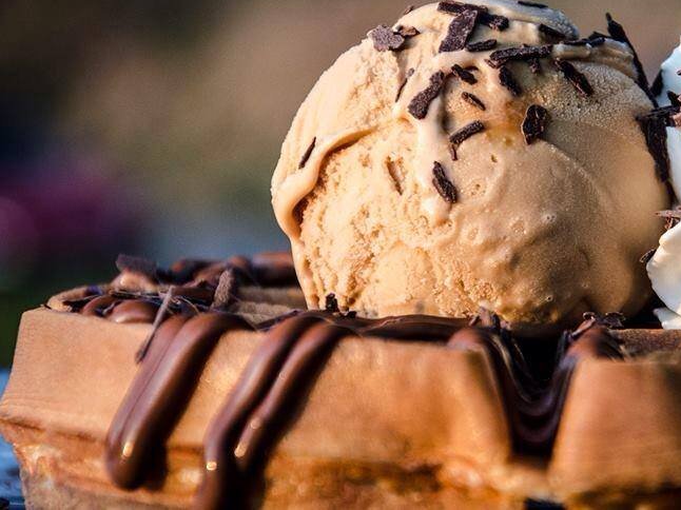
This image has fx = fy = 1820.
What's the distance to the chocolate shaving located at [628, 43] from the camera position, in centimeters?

About 27.0 centimeters.

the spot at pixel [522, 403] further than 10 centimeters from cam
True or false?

True.

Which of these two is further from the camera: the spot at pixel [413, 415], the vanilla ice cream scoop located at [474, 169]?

The vanilla ice cream scoop located at [474, 169], I'd say.

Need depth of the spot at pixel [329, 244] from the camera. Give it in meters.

0.256 meters, roughly.

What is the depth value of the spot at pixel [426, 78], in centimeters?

About 25.1 centimeters.

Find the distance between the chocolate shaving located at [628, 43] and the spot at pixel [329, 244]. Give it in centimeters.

That's roughly 5.4 centimeters.

